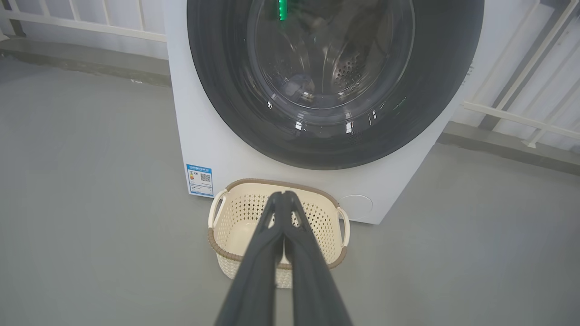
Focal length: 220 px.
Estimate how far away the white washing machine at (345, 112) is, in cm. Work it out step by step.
True size: about 58.3 cm
Endpoints: (176, 112), (452, 112)
Size in the image = 452 - 176 = 276 px
Depth = focal length * true size / size in the image = 220 * 58.3 / 276 = 46.5 cm
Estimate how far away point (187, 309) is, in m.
0.433
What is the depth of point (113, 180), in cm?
65.5
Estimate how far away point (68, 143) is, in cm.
73.9
